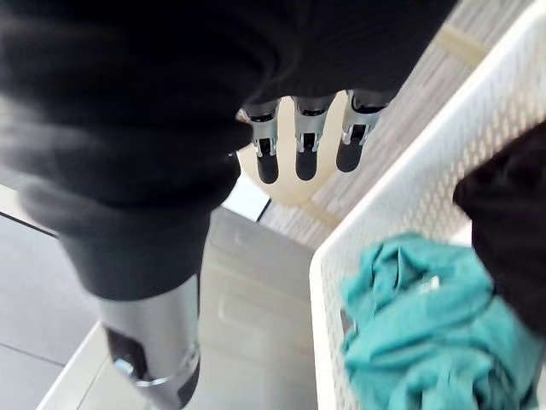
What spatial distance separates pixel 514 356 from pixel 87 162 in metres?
0.282

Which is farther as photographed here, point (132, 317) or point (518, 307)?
point (518, 307)

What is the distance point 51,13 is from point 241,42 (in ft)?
0.097

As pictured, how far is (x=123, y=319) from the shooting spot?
7.4 cm

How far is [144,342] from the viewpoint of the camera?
0.079m

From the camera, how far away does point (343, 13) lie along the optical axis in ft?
0.185

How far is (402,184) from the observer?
13.33 inches

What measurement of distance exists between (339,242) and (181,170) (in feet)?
1.181

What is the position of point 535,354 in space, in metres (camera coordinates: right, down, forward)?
(0.203, 0.101, 0.194)

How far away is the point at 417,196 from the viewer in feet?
1.116

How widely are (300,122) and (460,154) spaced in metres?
0.255

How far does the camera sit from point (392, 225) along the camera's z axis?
1.190 ft

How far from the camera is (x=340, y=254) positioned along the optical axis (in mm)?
392

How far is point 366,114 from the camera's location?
135 mm

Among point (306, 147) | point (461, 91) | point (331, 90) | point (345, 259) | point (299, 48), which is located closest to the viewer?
point (299, 48)

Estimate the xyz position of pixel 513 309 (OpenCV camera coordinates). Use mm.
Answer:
(185, 67, 196)

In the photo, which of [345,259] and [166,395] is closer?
[166,395]

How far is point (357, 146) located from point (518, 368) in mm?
198

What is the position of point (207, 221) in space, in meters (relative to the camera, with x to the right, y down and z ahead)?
(-0.014, 0.001, 0.072)

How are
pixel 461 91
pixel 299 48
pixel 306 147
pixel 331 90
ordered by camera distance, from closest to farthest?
pixel 299 48
pixel 331 90
pixel 306 147
pixel 461 91

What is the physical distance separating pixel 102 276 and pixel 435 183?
1.210ft

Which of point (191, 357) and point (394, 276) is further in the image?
point (394, 276)

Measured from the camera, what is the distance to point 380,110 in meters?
0.131
